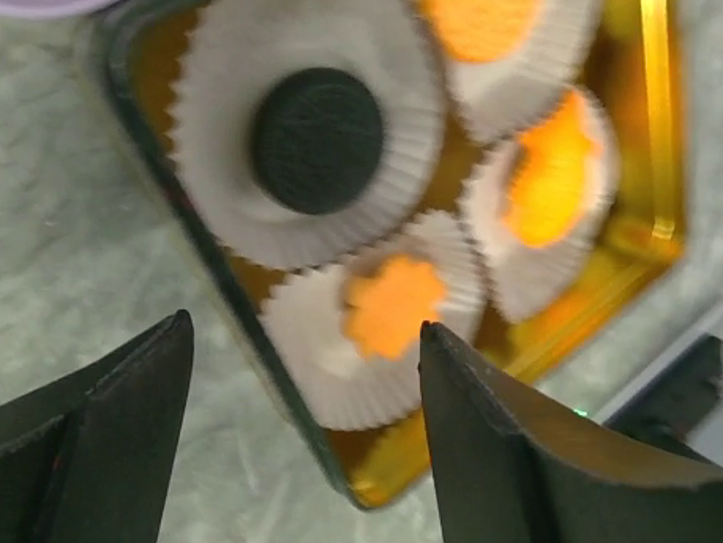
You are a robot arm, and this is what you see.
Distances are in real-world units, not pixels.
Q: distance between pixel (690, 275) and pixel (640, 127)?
about 6.8 in
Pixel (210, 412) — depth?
about 8.9 in
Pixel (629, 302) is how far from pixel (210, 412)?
about 6.6 in
